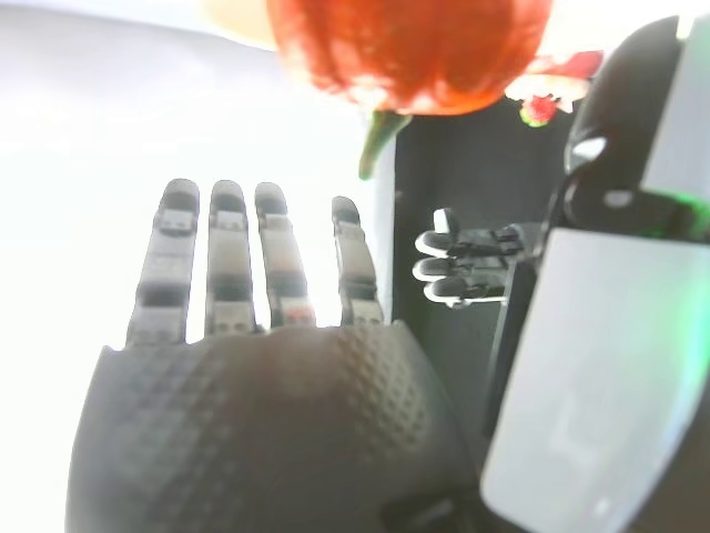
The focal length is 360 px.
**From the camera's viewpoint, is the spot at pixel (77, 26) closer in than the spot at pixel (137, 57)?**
Yes

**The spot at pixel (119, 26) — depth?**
It's 19.2 centimetres away.

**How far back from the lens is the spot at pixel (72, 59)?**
It's roughly 18.0 centimetres from the lens.

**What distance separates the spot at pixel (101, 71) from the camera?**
It's about 19.3 centimetres away.

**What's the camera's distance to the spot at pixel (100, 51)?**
18.9 centimetres, roughly.

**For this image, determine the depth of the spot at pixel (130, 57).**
Somewhere near 20.2 centimetres.

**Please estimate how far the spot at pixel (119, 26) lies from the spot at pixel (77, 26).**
Just about 2.3 centimetres.

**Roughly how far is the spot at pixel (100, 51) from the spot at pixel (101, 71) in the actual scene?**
My estimate is 1.0 centimetres.

